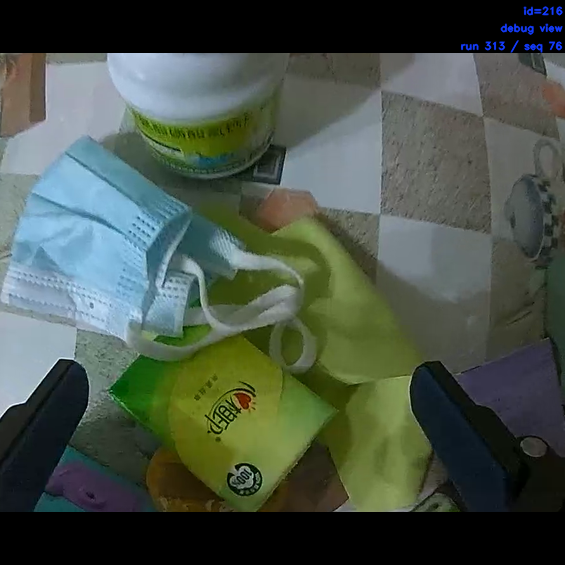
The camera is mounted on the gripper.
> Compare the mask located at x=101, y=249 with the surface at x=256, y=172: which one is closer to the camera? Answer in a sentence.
Comparing the mask located at x=101, y=249 and the surface at x=256, y=172, the smaller distance from the camera belongs to the mask located at x=101, y=249.
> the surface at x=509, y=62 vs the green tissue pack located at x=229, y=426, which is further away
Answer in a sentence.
Looking at the surface at x=509, y=62 and the green tissue pack located at x=229, y=426, the one further back is the surface at x=509, y=62.
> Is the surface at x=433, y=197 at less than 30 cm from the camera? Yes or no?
Yes.
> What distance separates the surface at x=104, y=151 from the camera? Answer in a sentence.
The camera is separated from the surface at x=104, y=151 by 13.6 cm.
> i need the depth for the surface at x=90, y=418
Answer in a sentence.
Relative to the camera, the surface at x=90, y=418 sits at a depth of 14.6 cm.
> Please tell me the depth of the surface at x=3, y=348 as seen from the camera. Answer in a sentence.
The surface at x=3, y=348 lies at roughly 14.3 cm from the camera.
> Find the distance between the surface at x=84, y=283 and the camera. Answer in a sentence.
The z-distance from the camera to the surface at x=84, y=283 is 12.6 cm.
